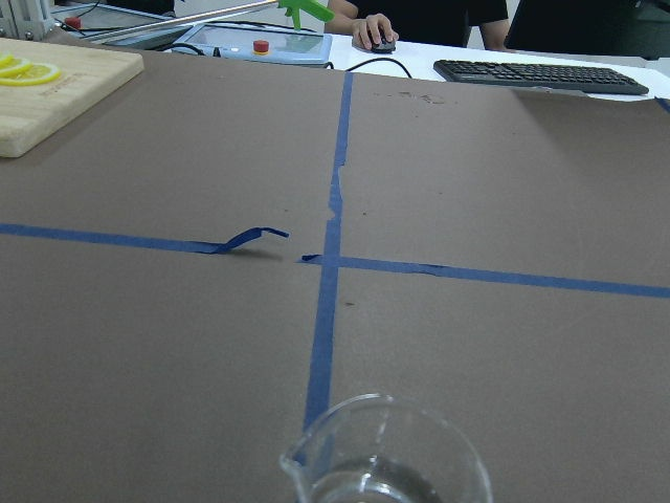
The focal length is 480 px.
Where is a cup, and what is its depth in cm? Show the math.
Pixel: (378, 447)
Endpoints: (289, 448), (473, 448)
Size in pixels = 473 - 289 = 184 px
Actual size ~ 7.5 cm
Distance = focal length * actual size / size in pixels = 480 * 7.5 / 184 = 19.6 cm
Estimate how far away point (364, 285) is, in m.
0.279
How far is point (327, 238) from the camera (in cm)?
31.4
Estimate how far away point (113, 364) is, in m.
0.217
